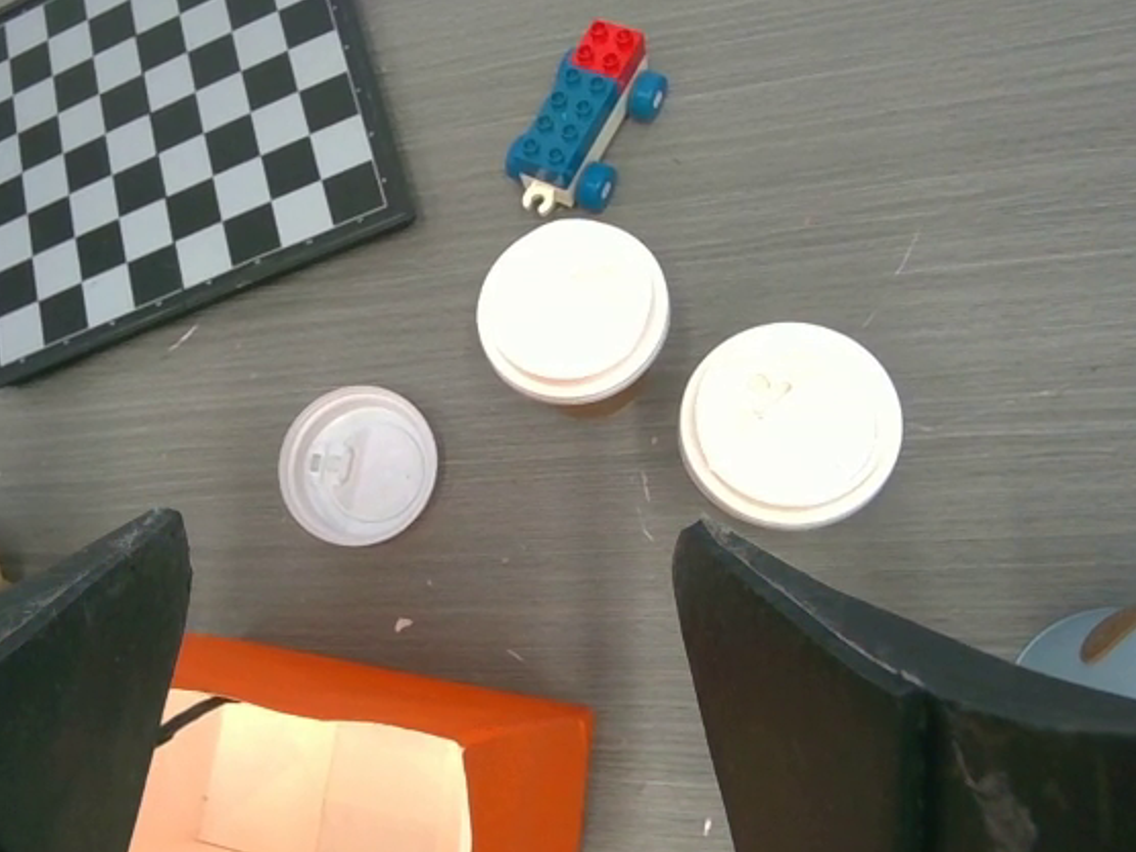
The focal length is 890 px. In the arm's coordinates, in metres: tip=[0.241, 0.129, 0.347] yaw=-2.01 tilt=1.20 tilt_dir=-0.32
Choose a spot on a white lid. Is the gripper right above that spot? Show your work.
White lid: pixel (358, 462)
Spot straight below the gripper: (629, 654)
Offset right in the image ≈ -0.148 m
Offset up in the image ≈ 0.112 m
Image right, in the arm's axes = (cos(yaw), sin(yaw)) = (cos(-2.01), sin(-2.01)) = (-0.425, -0.905)
Image up, in the arm's axes = (-sin(yaw), cos(yaw)) = (0.905, -0.425)
Move = offset right × image right + offset up × image up = -0.148 × (-0.425, -0.905) + 0.112 × (0.905, -0.425) = (0.164, 0.086) m
Target = tip + move = (0.241, 0.129) + (0.164, 0.086) = (0.405, 0.215) m
Length of the move = √(0.164² + 0.086²) = 0.185 m
Lined up (within 0.02 m)? 0.185 ≥ 0.02, so no
